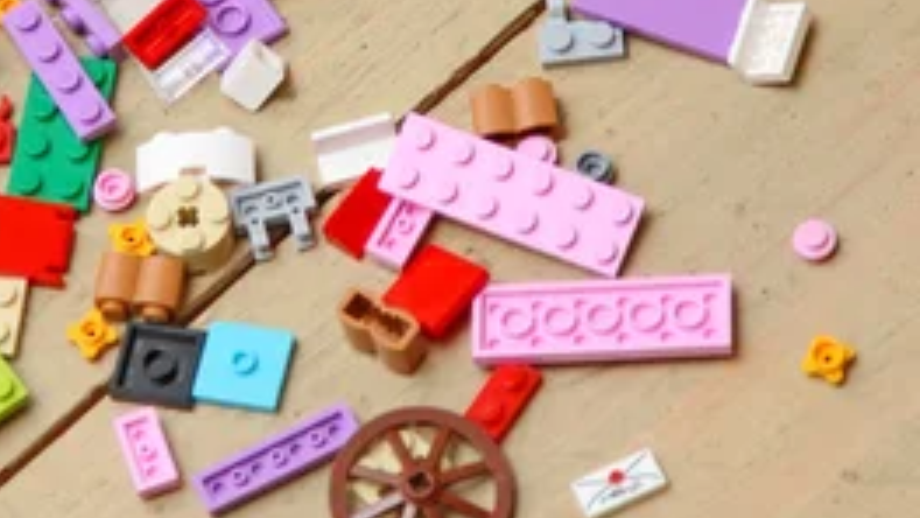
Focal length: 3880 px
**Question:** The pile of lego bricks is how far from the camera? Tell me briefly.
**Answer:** Maybe 0.730 metres.

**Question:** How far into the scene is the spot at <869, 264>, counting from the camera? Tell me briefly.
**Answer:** Close to 0.696 metres.

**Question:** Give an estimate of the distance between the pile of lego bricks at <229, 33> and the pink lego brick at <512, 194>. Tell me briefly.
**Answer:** Estimated: 0.063 metres.

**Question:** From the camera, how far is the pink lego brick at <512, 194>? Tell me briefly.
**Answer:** That's 0.706 metres.

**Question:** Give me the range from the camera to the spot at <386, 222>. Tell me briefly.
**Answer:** Roughly 0.708 metres from the viewpoint.

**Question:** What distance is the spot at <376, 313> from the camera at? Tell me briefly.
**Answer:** Estimated at 0.698 metres.

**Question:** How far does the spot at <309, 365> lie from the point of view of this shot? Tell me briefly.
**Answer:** 0.703 metres from the camera.

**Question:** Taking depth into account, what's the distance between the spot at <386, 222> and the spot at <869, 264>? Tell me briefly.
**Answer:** I'd say 0.087 metres.

